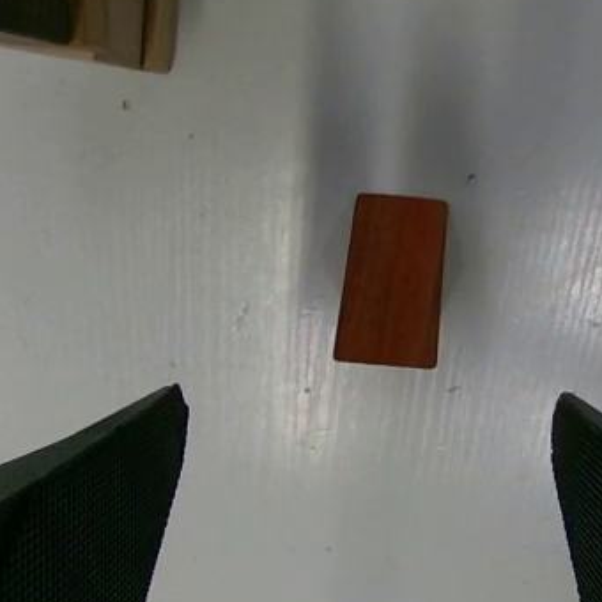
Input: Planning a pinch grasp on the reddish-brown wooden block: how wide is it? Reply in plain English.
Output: It measures about 2.8 centimetres.
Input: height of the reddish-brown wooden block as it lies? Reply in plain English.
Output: It's 4.2 centimetres tall.
